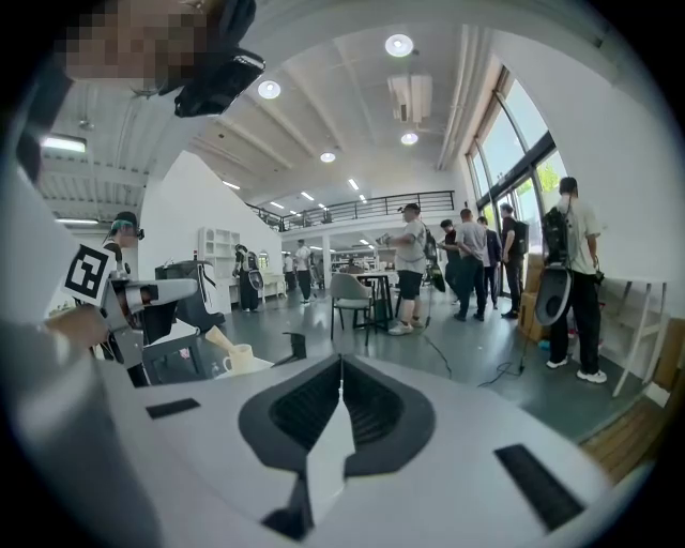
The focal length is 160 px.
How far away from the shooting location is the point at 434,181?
5662 millimetres

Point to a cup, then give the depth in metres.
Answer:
(239, 359), 0.480 metres

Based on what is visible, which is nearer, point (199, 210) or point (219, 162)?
point (199, 210)

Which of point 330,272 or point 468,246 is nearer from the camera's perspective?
point 468,246

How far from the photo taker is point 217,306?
2239 millimetres

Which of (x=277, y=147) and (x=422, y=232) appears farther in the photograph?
(x=277, y=147)

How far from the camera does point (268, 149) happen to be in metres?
5.42

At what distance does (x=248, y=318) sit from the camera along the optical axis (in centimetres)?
283.9

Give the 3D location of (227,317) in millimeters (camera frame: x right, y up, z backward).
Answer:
(-2402, -906, -2827)

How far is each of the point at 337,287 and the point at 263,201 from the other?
8.77m

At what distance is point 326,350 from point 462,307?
6.985 feet

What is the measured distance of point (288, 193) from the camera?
24.900 feet

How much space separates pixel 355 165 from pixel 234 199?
5441 mm

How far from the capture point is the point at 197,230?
2677 mm

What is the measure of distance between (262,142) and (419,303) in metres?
7.89

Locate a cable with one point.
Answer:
(504, 369)

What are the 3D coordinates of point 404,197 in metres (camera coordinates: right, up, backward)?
(2.502, 3.169, -6.080)

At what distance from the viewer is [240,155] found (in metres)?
5.27

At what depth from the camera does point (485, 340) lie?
1423 mm
